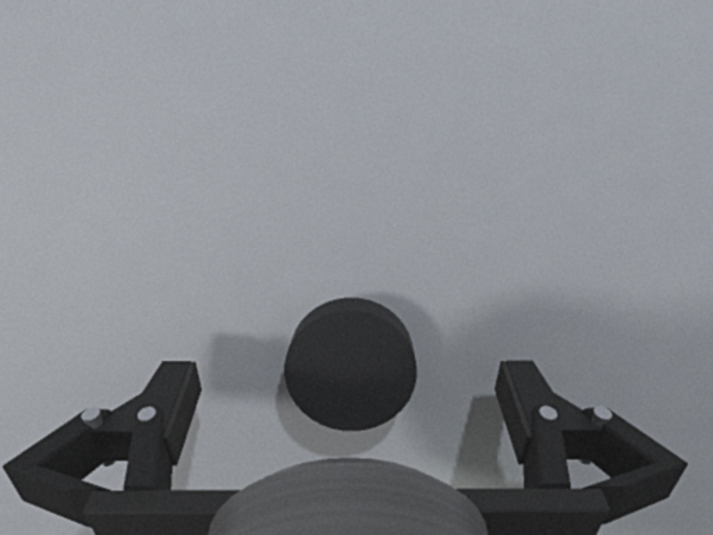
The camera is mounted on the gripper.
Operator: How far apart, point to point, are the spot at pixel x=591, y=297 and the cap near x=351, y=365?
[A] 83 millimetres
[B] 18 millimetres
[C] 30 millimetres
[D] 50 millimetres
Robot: [A]
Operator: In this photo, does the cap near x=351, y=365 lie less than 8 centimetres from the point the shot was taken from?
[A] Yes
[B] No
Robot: [B]
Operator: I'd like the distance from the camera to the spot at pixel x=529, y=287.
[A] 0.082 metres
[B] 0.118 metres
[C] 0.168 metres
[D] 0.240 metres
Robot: [C]
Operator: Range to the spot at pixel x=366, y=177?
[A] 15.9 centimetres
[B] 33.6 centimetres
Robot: [A]
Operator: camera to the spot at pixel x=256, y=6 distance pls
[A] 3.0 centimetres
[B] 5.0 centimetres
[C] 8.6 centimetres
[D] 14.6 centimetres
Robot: [D]
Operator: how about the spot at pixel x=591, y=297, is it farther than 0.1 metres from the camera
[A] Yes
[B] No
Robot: [A]
